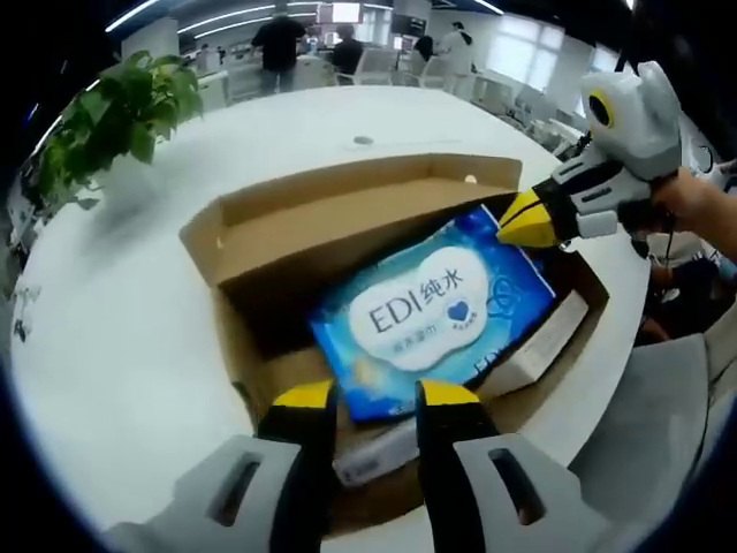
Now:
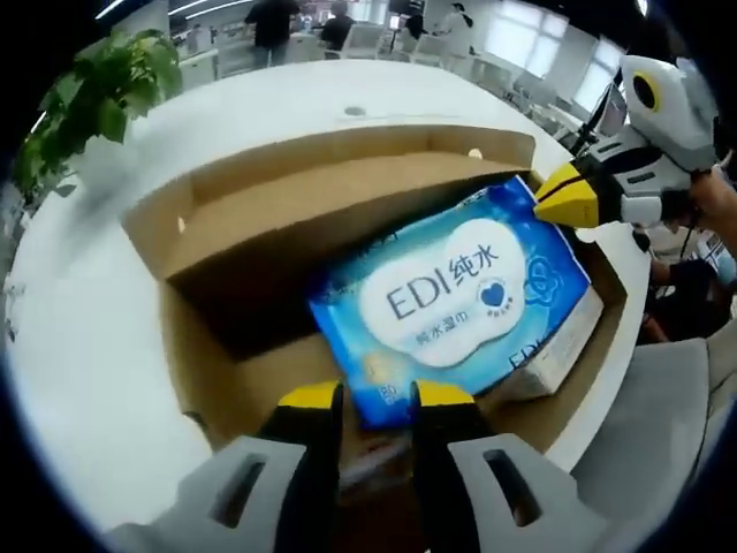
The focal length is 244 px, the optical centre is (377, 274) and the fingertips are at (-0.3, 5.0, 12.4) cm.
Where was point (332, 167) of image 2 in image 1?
[344, 196]
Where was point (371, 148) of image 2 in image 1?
[376, 177]
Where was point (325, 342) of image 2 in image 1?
[321, 352]
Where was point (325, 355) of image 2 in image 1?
[322, 361]
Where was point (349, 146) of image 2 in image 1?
[357, 177]
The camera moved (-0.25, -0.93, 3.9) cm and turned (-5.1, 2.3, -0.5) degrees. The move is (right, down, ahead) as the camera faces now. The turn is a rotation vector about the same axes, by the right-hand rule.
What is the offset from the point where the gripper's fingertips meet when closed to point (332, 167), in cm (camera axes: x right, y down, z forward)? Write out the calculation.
Same point in image 1: (344, 196)
Lens distortion: small
With the camera's turn undone = (344, 196) rotated by (5.1, -2.3, 0.5) degrees = (333, 170)
Disparity in y = 170 - 167 = 3 px, too small to triangulate
Estimated depth ≈ 23.8 cm
Right of the camera ≈ -4.8 cm
Down from the camera ≈ -11.4 cm
Offset = (right, down, depth) - fingertips = (-4.8, -11.4, 23.8) - (-0.3, 5.0, 12.4) = (-4.5, -16.4, 11.4) cm
Would closing now pinch that exact spot? no
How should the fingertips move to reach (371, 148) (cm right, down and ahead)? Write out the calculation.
Same point in image 1: (376, 177)
Lens distortion: small
With the camera's turn undone = (376, 177) rotated by (5.1, -2.3, 0.5) degrees = (367, 151)
Disparity in x = 367 - 371 = -4 px, too small to triangulate
Estimated depth ≈ 25.6 cm
Right of the camera ≈ -0.7 cm
Down from the camera ≈ -14.7 cm
Offset = (right, down, depth) - fingertips = (-0.7, -14.7, 25.6) - (-0.3, 5.0, 12.4) = (-0.4, -19.7, 13.2) cm
Would closing now pinch that exact spot? no
